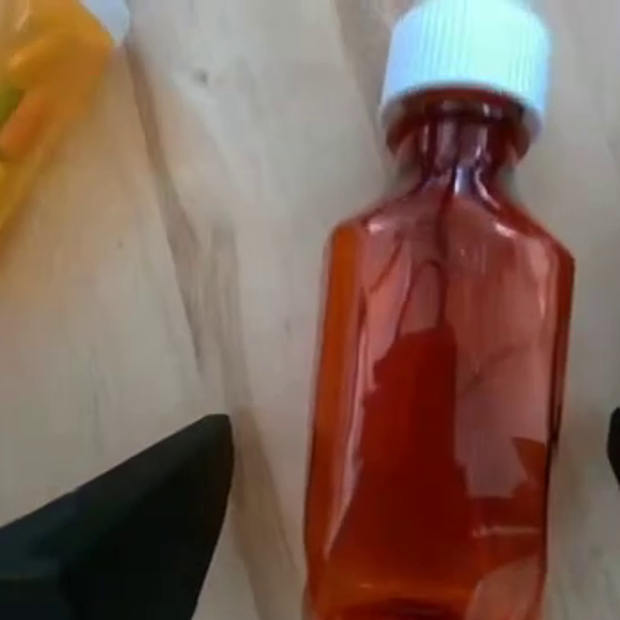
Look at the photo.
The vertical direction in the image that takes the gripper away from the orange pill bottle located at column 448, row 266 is down.
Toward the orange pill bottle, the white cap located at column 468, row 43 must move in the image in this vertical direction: down.
